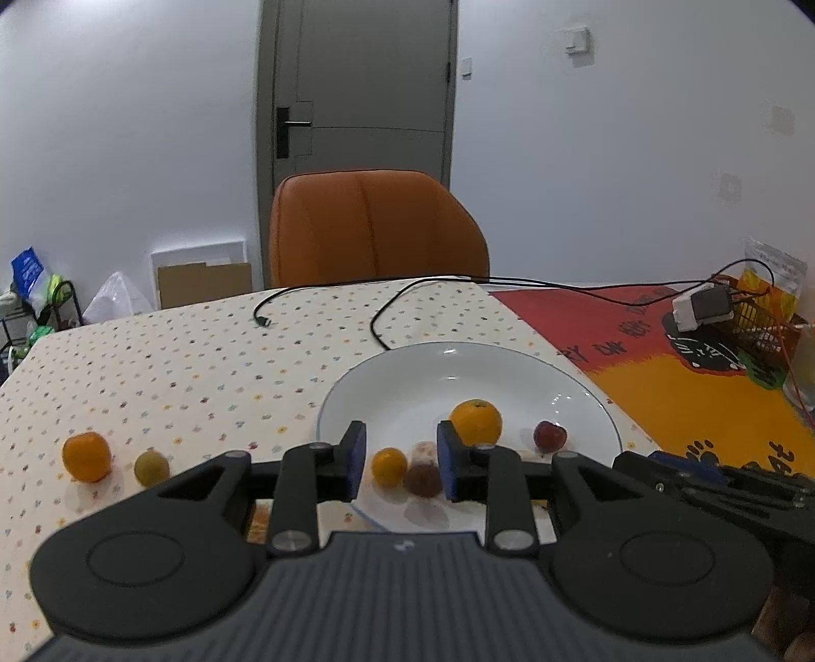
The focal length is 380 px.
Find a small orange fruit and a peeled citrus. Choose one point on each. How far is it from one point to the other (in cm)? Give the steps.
Small orange fruit: at (94, 451), depth ~ 19.8 cm
Peeled citrus: at (388, 465), depth ~ 22.6 cm
Offset across the image ~ 21.5 cm
Depth offset = 22.6 - 19.8 = 2.8 cm
Distance = sqrt(offset across the image**2 + depth offset**2) = sqrt(21.5**2 + 2.8**2) = 21.7 cm
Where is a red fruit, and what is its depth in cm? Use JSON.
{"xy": [550, 437], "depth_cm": 25.2}
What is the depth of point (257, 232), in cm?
155.6
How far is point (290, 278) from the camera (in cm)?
54.8
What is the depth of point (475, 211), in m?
1.55
